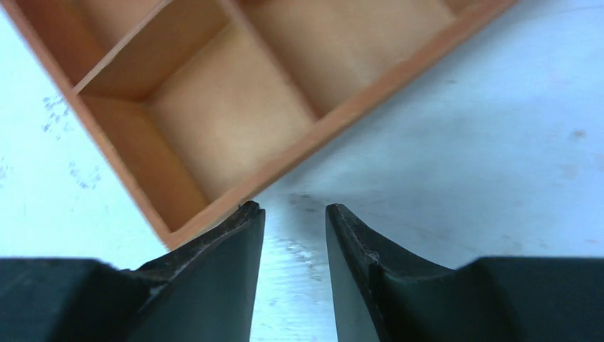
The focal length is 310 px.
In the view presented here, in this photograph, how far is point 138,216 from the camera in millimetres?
198

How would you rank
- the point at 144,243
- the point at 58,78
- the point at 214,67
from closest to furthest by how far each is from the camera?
the point at 58,78 → the point at 214,67 → the point at 144,243

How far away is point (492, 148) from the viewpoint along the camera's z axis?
154mm

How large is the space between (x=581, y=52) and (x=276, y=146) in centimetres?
15.4

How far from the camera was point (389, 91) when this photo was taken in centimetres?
12.0

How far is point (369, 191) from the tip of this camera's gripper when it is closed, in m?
0.045

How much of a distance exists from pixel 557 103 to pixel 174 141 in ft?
0.665

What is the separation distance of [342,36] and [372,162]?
6.9cm

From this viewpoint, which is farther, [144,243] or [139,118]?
[144,243]

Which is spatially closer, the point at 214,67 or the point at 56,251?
the point at 214,67

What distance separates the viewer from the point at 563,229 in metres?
0.151

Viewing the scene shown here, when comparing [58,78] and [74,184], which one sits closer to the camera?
[58,78]

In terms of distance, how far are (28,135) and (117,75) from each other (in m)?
0.120

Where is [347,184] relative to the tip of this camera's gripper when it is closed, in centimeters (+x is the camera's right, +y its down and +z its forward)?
(2.9, -1.1, 2.1)

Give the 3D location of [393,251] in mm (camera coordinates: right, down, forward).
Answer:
(26, 22, 85)

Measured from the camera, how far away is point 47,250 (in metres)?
0.215

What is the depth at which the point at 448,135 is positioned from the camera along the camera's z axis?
0.158 meters

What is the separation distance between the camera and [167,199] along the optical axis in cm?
15.3

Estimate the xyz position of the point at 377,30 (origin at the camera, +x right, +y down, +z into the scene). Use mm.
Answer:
(40, -73, 160)

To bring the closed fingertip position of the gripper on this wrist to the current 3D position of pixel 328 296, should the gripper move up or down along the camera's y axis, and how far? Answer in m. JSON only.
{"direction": "down", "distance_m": 0.054}

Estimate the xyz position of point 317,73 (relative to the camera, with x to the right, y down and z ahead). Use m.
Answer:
(0.009, -0.053, 0.167)

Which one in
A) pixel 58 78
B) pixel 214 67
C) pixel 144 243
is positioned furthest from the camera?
pixel 144 243

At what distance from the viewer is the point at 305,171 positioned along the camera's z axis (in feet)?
0.570

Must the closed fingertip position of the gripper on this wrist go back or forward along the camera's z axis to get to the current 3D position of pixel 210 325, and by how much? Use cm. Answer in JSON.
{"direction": "back", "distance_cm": 8.3}

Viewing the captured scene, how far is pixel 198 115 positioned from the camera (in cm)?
18.0

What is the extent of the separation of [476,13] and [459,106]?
0.053 metres

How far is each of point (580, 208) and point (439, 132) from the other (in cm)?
7.6
